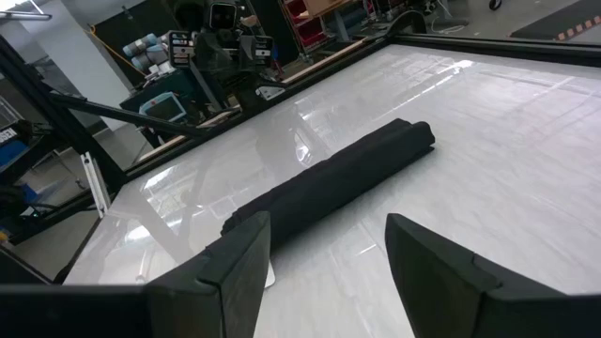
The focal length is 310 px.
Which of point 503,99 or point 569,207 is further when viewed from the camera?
point 503,99

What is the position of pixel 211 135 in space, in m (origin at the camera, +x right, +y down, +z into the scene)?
(-0.212, -0.082, 0.711)

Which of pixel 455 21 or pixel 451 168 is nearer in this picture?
pixel 451 168

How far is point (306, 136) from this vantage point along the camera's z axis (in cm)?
51.9

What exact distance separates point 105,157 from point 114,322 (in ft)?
2.446

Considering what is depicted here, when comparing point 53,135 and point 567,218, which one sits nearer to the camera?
point 567,218

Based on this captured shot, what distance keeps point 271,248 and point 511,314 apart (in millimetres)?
277

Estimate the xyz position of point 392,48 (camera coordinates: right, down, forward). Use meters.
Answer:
(0.212, -0.288, 0.710)

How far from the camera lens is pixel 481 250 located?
23.1 centimetres

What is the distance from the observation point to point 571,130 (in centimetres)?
28.5

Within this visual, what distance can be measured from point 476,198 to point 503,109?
0.152 meters

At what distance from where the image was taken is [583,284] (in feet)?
0.610

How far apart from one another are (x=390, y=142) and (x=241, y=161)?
0.300 meters

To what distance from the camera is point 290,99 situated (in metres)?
0.722

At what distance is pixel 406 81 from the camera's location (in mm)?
531

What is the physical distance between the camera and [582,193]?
0.762 feet

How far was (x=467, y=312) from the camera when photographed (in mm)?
62
